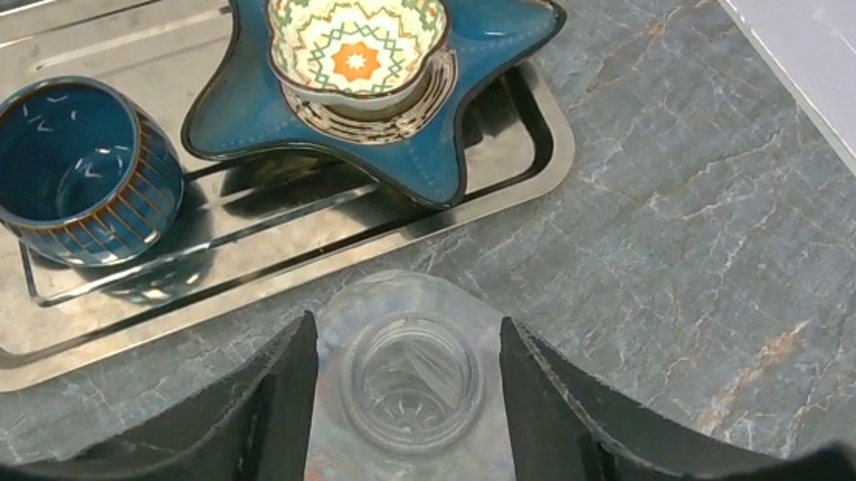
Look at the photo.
(1) If a spotlight crossed the photo starting at the left edge, would it light the blue mug after or before lighting the centre?
a) after
b) before
Solution: b
(2) Measuring the blue mug's sideways offset from the gripper along the camera's left-to-right axis, is it negative or positive?
a) positive
b) negative
Solution: b
(3) Viewed in portrait after an anticlockwise quarter-turn, does the tray at (132, 16) lie toward the bottom or top?
a) top
b) bottom
Solution: b
